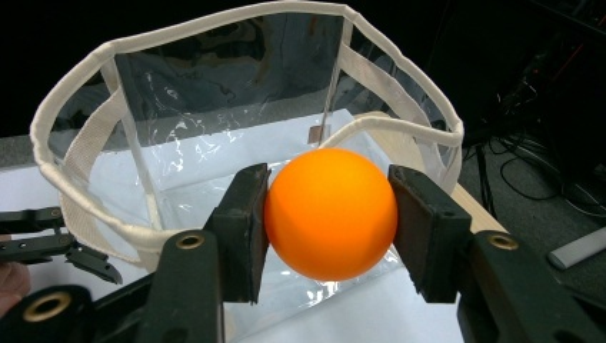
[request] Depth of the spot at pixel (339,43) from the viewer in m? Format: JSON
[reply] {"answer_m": 0.332}
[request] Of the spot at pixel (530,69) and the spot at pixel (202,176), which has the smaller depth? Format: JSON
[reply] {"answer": "spot at pixel (202,176)"}
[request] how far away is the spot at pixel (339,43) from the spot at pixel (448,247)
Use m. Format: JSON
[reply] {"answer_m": 0.303}
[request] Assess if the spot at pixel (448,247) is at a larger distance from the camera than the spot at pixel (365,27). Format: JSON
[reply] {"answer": false}
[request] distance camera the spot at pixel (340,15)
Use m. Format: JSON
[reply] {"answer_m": 0.304}
